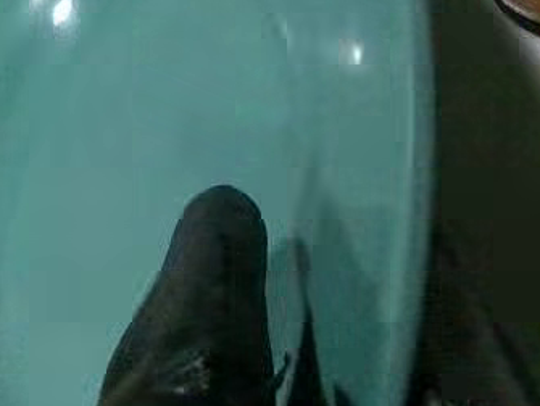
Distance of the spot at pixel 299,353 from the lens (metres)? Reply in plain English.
The distance between the lens and the spot at pixel 299,353 is 0.079 m.
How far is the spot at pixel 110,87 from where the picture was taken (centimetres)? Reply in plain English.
From where the picture was taken, the spot at pixel 110,87 is about 16.7 cm away.
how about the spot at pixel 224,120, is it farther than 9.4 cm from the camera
yes
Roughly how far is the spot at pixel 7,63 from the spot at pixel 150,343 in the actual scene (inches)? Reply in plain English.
The spot at pixel 7,63 and the spot at pixel 150,343 are 6.3 in apart.
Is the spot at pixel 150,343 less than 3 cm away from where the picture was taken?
no
